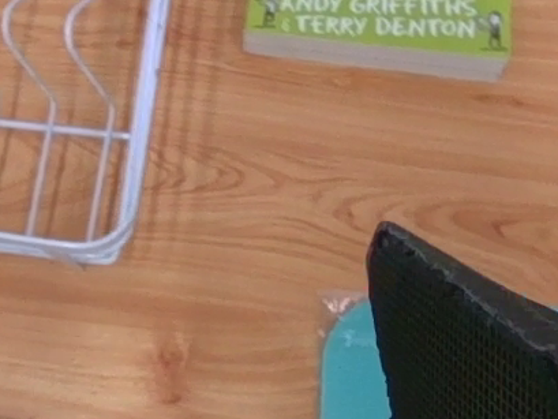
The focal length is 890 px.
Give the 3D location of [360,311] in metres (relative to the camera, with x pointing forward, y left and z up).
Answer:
(0.434, -0.036, -0.047)

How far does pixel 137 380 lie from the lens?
416 millimetres

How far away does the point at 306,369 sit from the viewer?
425 millimetres

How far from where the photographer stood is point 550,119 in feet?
1.553

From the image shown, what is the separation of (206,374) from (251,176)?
0.100 meters

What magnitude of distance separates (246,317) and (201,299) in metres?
0.023

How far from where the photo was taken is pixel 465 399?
0.113 meters

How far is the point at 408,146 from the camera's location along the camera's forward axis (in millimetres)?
463

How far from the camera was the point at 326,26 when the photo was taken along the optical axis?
450mm

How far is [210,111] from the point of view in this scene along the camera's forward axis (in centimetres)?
45.9

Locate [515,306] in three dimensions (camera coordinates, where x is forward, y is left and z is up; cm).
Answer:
(11.3, -2.7, -1.1)

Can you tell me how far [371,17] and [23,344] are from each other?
0.774 feet

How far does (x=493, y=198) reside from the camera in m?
0.458

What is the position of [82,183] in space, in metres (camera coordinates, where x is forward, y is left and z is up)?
(0.440, 0.100, 0.013)

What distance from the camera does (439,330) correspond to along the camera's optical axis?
121 millimetres

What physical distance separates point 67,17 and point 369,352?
0.760 feet
